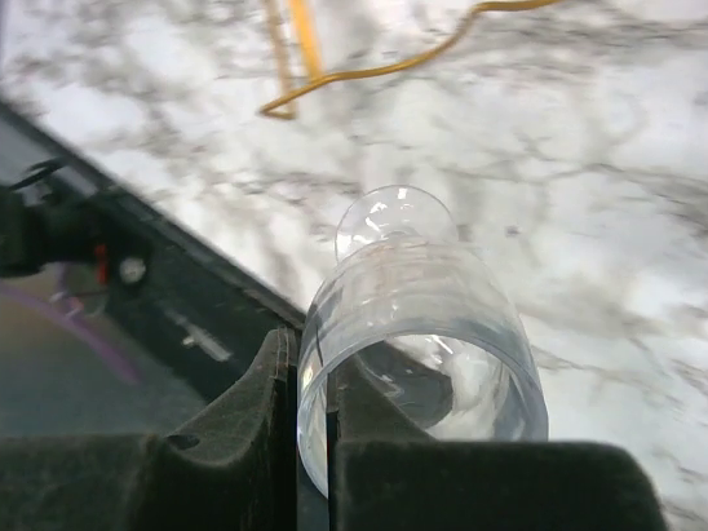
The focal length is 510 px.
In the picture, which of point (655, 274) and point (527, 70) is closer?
point (655, 274)

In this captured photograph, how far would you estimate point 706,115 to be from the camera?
0.28 m

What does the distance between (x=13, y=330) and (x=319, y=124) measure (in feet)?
1.81

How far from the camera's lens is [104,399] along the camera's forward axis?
0.58m

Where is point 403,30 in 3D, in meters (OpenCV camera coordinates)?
(0.035, -0.165, 0.359)

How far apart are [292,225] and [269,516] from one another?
0.36m

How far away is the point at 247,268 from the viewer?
45.4cm

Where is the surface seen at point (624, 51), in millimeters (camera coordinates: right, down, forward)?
(156, -123, 297)

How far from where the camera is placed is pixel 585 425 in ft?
1.08

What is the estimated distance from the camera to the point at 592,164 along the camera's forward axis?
31.2 cm

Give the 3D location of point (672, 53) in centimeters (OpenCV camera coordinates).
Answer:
(17.6, -11.7, 28.7)

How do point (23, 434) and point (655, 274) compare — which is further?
point (23, 434)

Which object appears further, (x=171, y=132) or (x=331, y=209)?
(x=171, y=132)

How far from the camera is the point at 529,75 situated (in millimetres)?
324

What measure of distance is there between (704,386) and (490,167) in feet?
0.60

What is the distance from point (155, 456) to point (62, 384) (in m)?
0.70

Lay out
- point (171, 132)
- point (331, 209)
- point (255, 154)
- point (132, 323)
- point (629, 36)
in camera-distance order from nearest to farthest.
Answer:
point (629, 36) < point (331, 209) < point (255, 154) < point (171, 132) < point (132, 323)

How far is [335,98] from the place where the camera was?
39.2 centimetres

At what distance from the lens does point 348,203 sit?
397 millimetres

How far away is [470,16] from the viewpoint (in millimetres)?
336

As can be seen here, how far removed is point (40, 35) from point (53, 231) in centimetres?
24.5

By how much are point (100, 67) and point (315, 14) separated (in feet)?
0.88

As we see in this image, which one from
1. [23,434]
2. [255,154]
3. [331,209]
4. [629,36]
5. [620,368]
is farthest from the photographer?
[23,434]
